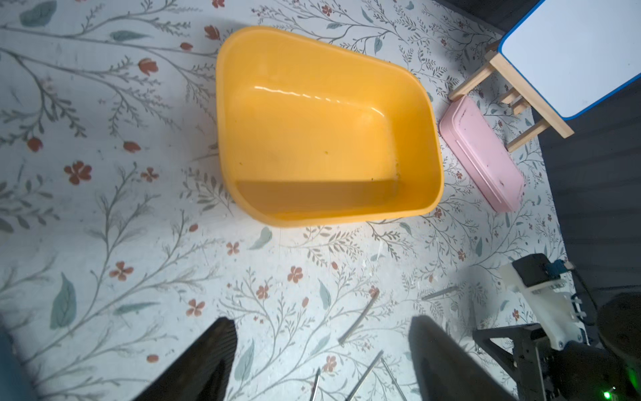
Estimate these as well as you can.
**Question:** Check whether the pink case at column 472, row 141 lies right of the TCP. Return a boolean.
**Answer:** true

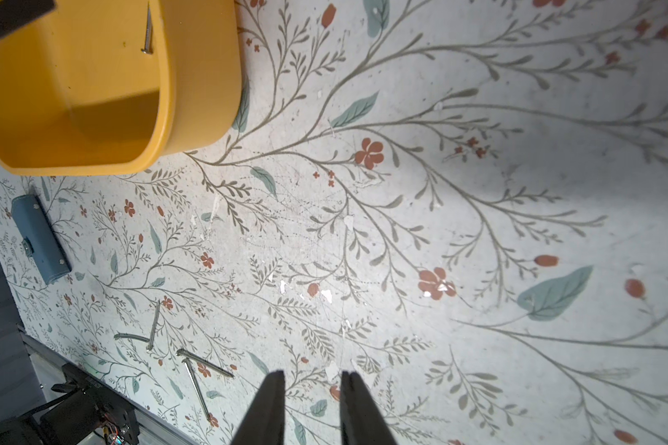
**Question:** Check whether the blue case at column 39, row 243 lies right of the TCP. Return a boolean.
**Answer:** false

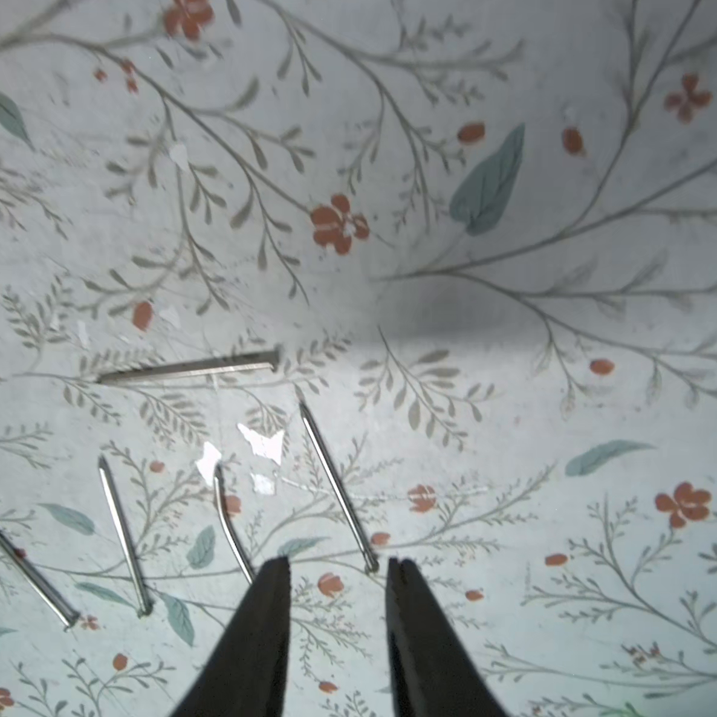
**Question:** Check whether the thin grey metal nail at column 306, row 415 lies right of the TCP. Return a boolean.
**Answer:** false

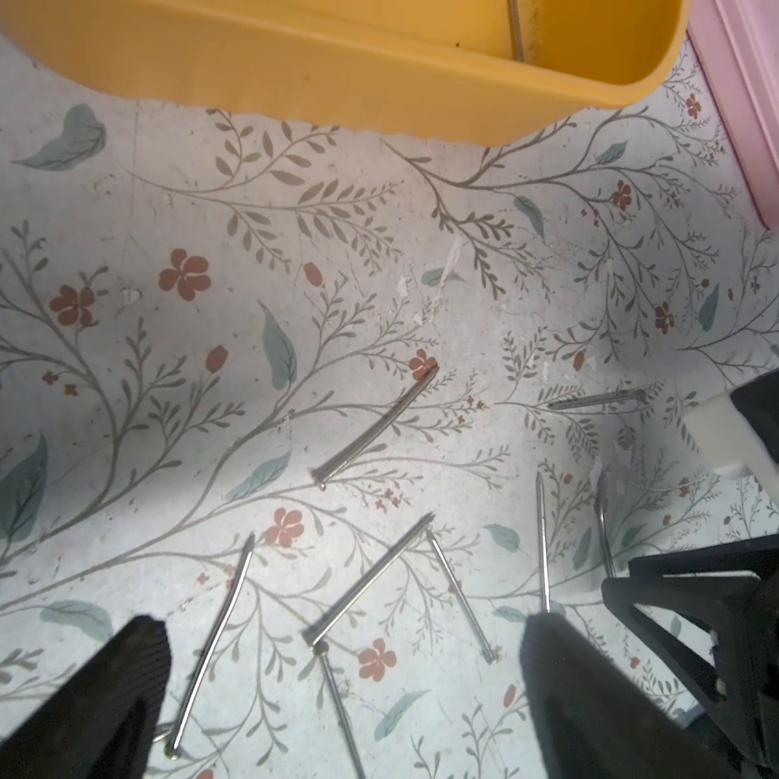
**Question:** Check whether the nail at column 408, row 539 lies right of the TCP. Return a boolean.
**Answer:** true

